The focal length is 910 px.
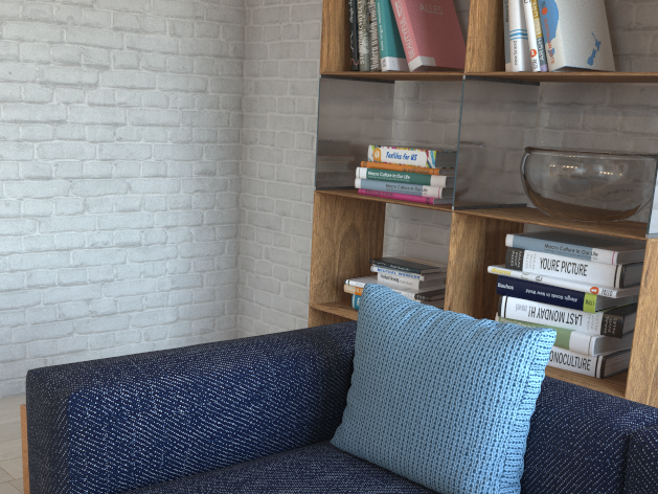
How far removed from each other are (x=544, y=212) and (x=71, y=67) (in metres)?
2.03

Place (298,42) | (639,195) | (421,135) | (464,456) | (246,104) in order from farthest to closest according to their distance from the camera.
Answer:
(246,104) > (298,42) > (421,135) > (639,195) > (464,456)

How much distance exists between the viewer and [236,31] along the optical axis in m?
4.23

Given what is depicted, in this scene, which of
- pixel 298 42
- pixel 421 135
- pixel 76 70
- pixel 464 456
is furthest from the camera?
pixel 298 42

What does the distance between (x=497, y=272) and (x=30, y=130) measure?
6.43 feet

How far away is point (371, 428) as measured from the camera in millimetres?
2041

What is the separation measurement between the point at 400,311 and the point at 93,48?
224cm

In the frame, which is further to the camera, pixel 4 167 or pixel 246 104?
pixel 246 104

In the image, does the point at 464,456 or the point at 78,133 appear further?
the point at 78,133

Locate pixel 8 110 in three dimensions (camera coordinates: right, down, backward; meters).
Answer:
(-1.23, -0.52, -3.58)

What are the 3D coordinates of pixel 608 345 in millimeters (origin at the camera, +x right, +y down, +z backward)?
(799, 284, -2605)

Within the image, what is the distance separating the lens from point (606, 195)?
2551 millimetres

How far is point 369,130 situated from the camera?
11.4ft

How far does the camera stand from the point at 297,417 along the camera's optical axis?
7.26 feet

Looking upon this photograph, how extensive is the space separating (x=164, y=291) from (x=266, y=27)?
125 cm

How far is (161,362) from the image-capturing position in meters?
2.04

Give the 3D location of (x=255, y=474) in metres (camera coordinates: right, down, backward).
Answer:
(-0.16, 0.50, -1.97)

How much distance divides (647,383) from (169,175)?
7.72 ft

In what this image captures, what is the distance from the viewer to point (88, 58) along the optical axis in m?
3.77

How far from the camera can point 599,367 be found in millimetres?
2565

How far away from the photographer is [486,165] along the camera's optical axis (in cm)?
292

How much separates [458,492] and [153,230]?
8.26 ft

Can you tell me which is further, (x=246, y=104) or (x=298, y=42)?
(x=246, y=104)
